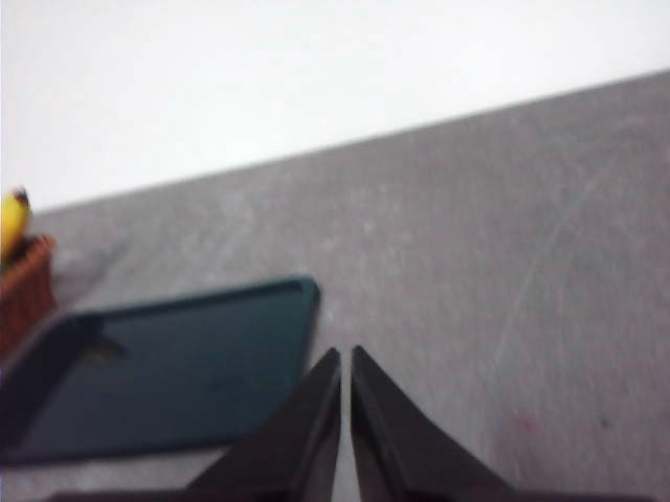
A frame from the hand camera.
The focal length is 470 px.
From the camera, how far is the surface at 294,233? about 50.7 centimetres
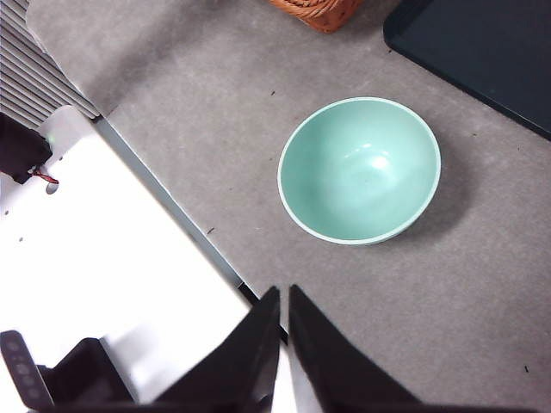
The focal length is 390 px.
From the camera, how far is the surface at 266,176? about 37.7 centimetres
